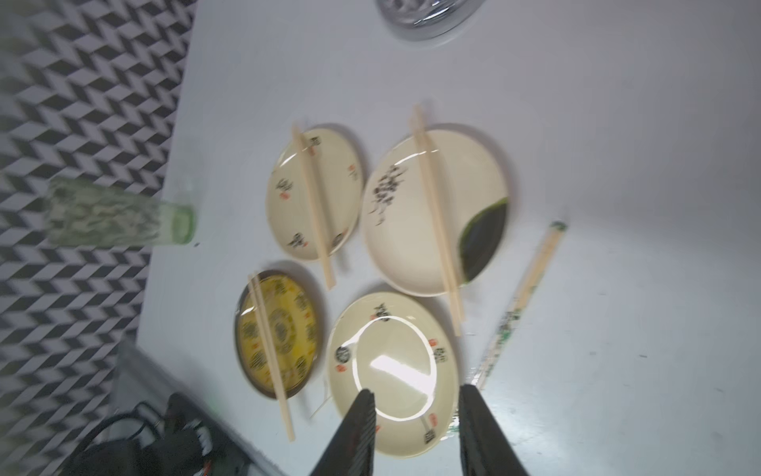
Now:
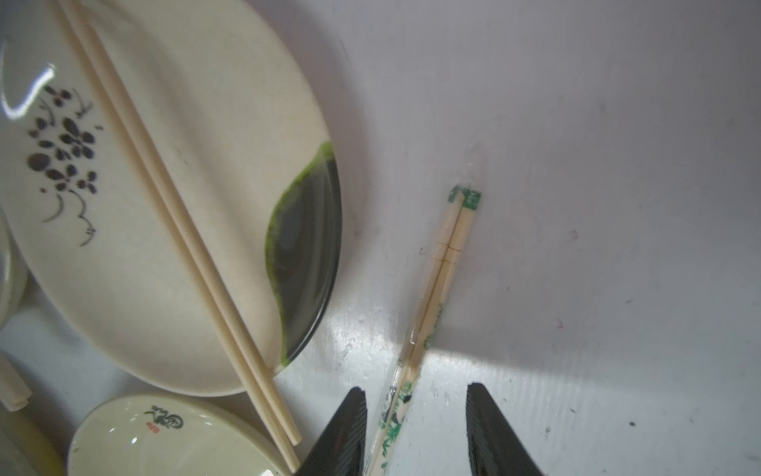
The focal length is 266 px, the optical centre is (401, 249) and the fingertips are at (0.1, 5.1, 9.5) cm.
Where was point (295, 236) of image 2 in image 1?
[477, 233]
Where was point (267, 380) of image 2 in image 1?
[456, 289]
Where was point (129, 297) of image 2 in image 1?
[390, 248]
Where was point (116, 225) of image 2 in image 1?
[393, 218]
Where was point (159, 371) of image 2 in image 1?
[400, 281]
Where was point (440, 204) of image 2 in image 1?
[547, 228]
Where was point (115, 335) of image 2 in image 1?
[384, 262]
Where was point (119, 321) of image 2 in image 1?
[385, 257]
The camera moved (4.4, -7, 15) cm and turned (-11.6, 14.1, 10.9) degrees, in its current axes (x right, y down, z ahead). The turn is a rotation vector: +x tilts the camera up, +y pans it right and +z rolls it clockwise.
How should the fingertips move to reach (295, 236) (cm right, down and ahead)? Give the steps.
In image 1: (477, 233)
Lens distortion: small
With the camera's turn undone = (477, 233) rotated by (11.6, -14.1, -10.9) degrees = (402, 171)
Parallax in x = 402 - 295 = 107 px
Pixels from centre = 402 - 401 = 1 px
Depth = (focal length * move right - pixels from centre * move ahead) / parallax = (266 * 4.4 - 1 * 15) / 107 = (1170.4 - 15) / 107 = 1155.4 / 107 = 10.8 cm
Right of the camera = (x - centre x) * depth / focal length = (295 - 401) * 10.8 / 266 = -4.3 cm
Down from the camera = (y - centre y) * depth / focal length = (236 - 249) * 10.8 / 266 = -0.5 cm
Offset = (right, down, depth) - fingertips = (-4.3, -0.5, 10.8) - (0.1, 5.1, 9.5) = (-4.4, -5.6, 1.3) cm
Between the fingers? no
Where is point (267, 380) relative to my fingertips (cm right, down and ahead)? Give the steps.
In image 1: (456, 289)
Lens distortion: small
With the camera's turn undone = (456, 289) rotated by (11.6, -14.1, -10.9) degrees = (391, 230)
Parallax in y = 230 - 380 = -150 px
Pixels from centre = 230 - 249 = -19 px
Depth = (focal length * move down - pixels from centre * move ahead) / parallax = (266 * (-7) - (-19) * 15) / (-150) = (-1862 - (-285)) / (-150) = -1577 / (-150) = 10.5 cm
Right of the camera: about -5.3 cm
Down from the camera: about 4.9 cm
Offset = (right, down, depth) - fingertips = (-5.3, 4.9, 10.5) - (0.1, 5.1, 9.5) = (-5.4, -0.2, 1.0) cm
Between the fingers? no
